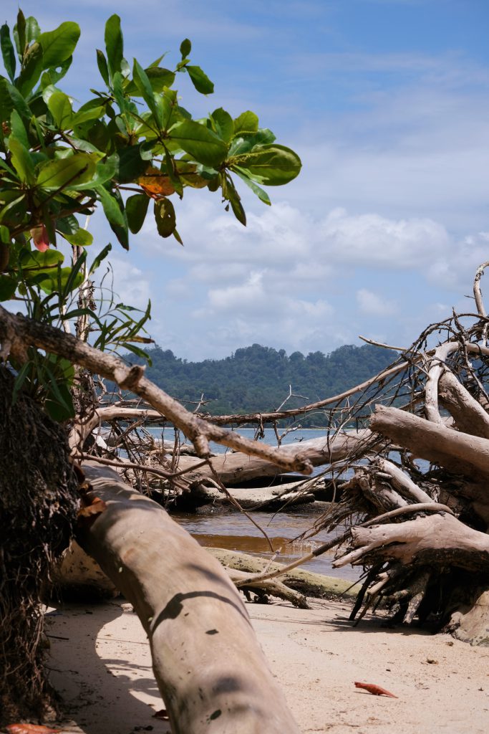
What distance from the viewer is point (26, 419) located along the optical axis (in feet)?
9.59

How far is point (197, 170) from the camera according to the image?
2.57 metres

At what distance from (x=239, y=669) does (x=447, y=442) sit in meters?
3.34

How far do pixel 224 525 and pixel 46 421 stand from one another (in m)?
9.43

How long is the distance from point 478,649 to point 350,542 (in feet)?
3.38

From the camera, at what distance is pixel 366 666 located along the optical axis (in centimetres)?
416

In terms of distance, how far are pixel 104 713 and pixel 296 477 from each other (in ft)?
41.3

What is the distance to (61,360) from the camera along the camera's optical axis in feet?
10.4

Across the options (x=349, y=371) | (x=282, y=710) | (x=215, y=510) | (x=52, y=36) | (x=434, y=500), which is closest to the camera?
(x=282, y=710)

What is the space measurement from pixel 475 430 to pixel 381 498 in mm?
903

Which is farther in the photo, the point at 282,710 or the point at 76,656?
the point at 76,656

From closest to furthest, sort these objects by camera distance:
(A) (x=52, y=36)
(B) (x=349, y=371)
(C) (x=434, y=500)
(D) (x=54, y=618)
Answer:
(A) (x=52, y=36) < (D) (x=54, y=618) < (C) (x=434, y=500) < (B) (x=349, y=371)

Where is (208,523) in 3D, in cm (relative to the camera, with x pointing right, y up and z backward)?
(-60, -261, -1248)

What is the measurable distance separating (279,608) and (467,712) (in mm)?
2575

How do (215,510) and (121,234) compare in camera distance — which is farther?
(215,510)

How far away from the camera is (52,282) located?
339cm

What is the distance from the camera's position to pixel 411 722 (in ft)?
10.7

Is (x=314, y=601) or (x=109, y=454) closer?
(x=109, y=454)

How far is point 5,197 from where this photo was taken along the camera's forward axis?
2.43 metres

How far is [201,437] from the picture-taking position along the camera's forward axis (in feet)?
6.39

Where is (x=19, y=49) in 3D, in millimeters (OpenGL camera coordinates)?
(-813, 1146, -2705)

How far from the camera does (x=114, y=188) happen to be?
9.27 feet

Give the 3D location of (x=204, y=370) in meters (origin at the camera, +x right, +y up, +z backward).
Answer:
(-1.98, -0.19, -37.00)
